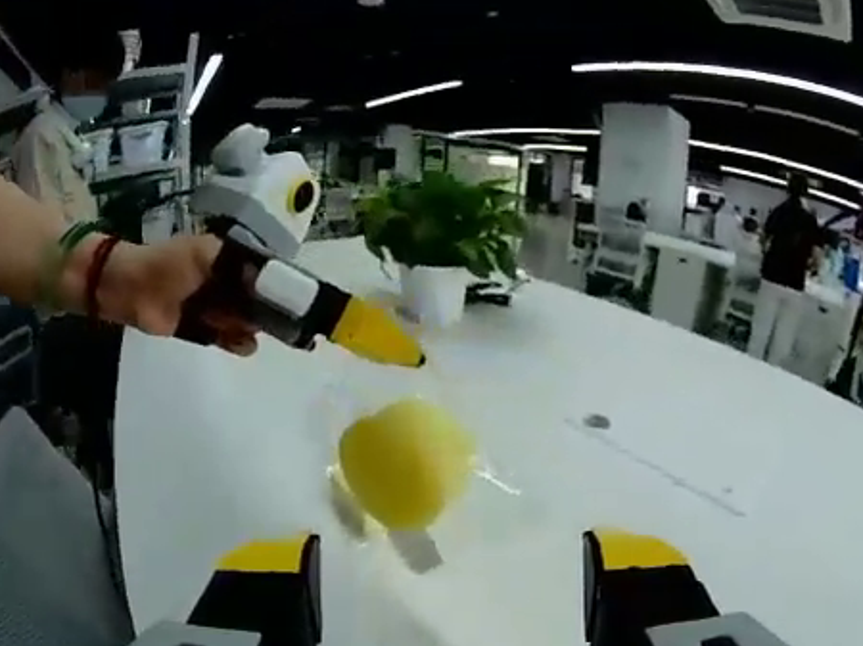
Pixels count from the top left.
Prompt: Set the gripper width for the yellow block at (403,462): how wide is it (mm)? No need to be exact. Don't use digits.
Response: seventy-three millimetres

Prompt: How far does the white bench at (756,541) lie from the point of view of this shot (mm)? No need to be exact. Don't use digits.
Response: three hundred twenty-three millimetres

